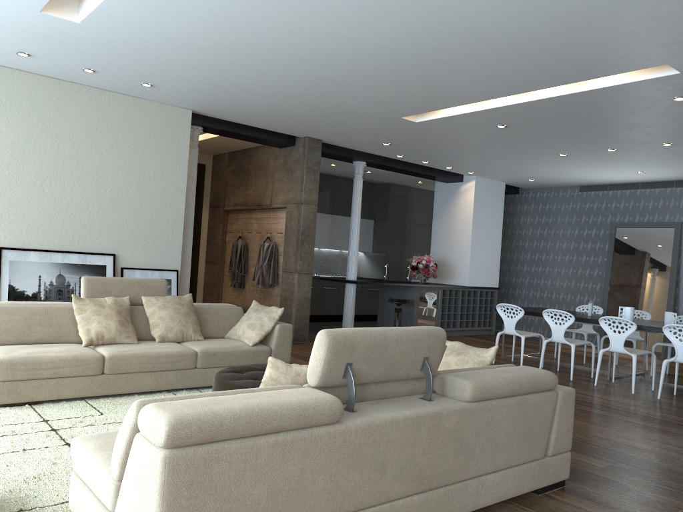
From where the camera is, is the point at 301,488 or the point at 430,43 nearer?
the point at 301,488

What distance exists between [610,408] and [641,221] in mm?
5736

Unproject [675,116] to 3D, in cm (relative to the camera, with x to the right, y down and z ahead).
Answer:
(349, -146, 618)

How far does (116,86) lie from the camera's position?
6548 millimetres

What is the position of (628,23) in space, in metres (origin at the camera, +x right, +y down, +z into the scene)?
(1.96, -1.58, 4.03)

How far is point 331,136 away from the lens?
8.39 m

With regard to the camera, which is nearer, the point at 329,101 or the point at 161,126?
the point at 329,101

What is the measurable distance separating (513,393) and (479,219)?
8.27m

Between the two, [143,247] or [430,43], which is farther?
[143,247]

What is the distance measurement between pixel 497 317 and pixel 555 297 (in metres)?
1.42

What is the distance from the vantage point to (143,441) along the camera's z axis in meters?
2.05

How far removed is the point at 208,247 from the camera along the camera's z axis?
10.7 metres

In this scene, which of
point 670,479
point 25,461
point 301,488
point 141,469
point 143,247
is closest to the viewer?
point 141,469

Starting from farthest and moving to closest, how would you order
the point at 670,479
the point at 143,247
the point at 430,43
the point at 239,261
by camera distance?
the point at 239,261
the point at 143,247
the point at 430,43
the point at 670,479

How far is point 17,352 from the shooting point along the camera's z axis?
4.44 meters

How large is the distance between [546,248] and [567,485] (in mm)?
8818

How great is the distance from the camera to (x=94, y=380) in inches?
182

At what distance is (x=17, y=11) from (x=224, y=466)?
4.22 metres

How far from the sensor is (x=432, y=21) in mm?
4228

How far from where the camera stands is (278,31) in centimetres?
461

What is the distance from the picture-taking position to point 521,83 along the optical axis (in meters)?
5.45

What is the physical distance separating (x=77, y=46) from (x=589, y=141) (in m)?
5.99

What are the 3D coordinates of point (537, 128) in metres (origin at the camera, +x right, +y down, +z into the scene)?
(2.36, -1.53, 7.09)
